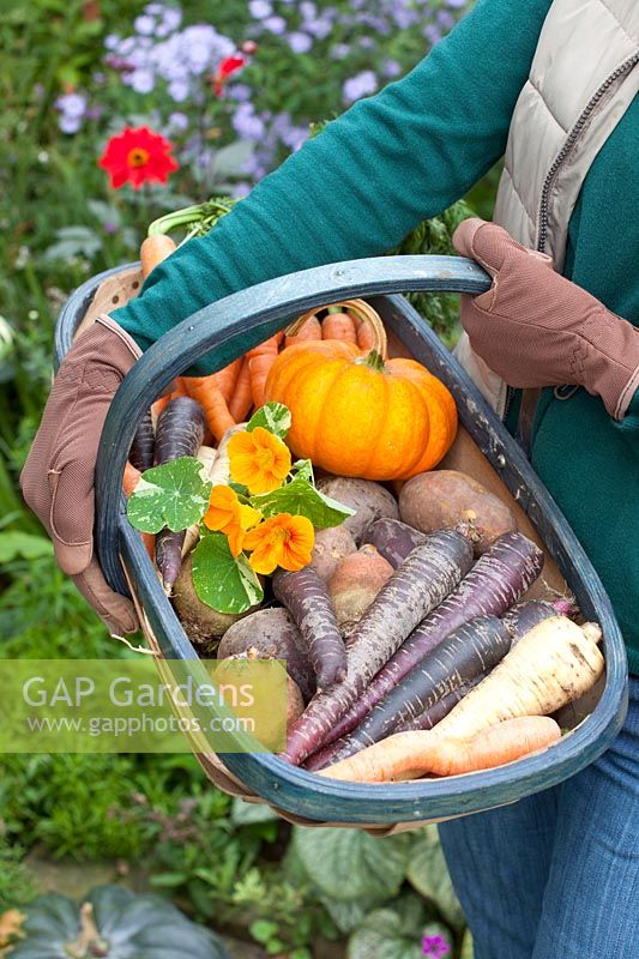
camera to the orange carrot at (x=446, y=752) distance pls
roughly 1028 mm
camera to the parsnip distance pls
roughly 1078 mm
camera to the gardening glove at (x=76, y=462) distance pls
roughly 1089 mm
